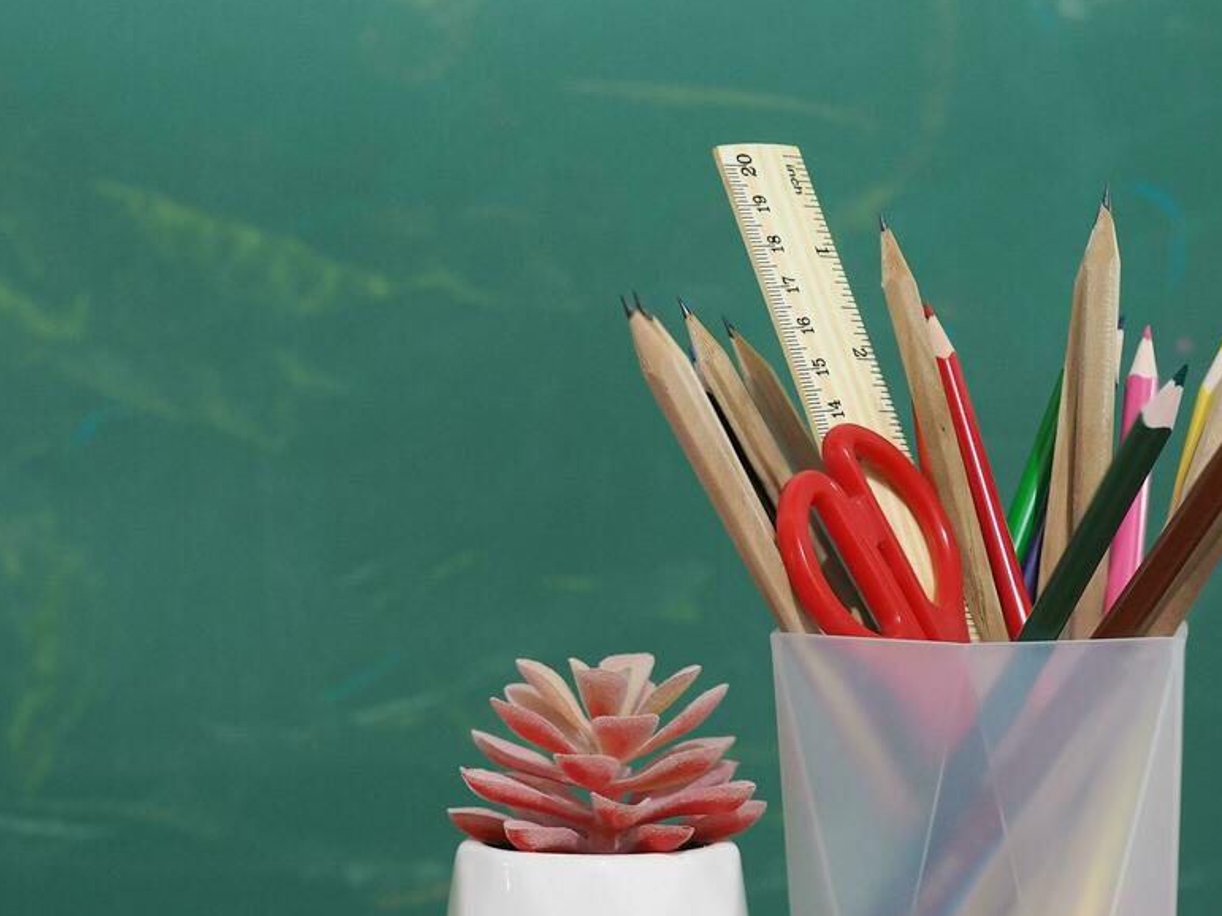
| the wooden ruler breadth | 2.0 centimetres |
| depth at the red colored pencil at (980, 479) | 65.5 centimetres |
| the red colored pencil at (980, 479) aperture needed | 0.6 centimetres |
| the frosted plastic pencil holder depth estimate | 62.2 centimetres |
